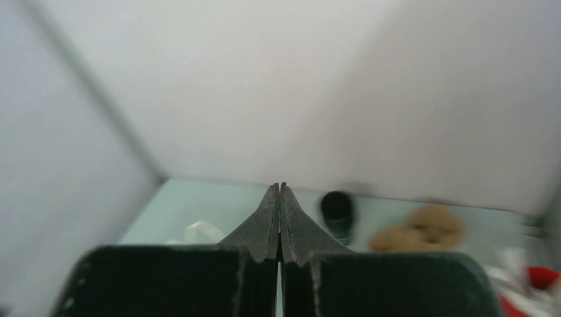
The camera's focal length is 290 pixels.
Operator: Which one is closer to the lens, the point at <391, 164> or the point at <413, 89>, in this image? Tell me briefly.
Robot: The point at <413, 89>, by the look of it.
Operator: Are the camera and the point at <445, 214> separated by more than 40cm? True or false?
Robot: true
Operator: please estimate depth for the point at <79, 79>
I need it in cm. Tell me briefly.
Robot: Looks like 83.3cm.
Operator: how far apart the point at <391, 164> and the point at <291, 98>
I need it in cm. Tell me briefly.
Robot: Around 30.2cm.
